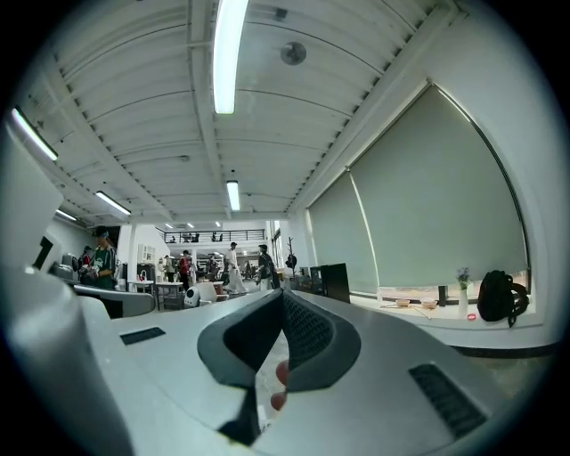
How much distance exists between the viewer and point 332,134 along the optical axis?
1.783m

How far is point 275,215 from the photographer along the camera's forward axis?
438.5 centimetres

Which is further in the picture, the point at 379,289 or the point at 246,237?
the point at 246,237

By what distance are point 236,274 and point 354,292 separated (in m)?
3.476

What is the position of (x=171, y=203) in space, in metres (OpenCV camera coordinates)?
(-2.964, -0.539, 2.874)

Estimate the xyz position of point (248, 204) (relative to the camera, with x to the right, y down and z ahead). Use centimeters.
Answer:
(-101.6, -55.7, 368.6)

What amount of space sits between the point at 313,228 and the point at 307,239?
32.0cm

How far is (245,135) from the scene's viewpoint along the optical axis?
5.395 feet

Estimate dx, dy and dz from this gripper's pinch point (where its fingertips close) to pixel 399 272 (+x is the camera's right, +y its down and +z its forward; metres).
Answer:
(1.376, 0.532, 1.161)

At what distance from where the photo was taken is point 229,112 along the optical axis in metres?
0.984

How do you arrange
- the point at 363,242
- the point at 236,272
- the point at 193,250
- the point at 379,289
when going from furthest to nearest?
the point at 193,250 → the point at 236,272 → the point at 363,242 → the point at 379,289

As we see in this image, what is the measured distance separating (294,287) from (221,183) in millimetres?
2604

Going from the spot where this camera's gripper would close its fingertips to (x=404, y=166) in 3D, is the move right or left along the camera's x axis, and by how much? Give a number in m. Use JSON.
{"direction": "right", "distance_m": 1.358}

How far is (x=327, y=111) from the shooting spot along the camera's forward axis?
55.17 inches

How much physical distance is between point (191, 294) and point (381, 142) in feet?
13.246

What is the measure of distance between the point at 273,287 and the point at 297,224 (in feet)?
5.963

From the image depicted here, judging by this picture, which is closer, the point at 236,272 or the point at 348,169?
the point at 348,169

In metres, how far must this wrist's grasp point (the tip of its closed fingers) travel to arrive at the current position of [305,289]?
3.208

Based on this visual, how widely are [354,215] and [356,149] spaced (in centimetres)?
100.9

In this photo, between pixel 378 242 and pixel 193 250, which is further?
pixel 193 250

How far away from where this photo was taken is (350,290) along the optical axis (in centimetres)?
210.0

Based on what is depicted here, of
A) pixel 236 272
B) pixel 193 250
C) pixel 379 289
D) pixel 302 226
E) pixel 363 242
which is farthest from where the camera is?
pixel 193 250

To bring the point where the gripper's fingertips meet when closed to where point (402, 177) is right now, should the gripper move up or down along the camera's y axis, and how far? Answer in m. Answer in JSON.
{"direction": "up", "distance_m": 0.585}

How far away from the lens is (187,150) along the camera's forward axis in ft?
5.302

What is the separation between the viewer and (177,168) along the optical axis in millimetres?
1883

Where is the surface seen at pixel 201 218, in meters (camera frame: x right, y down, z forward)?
(-2.540, -0.168, 3.716)

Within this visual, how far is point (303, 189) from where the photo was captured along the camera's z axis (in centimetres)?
316.7
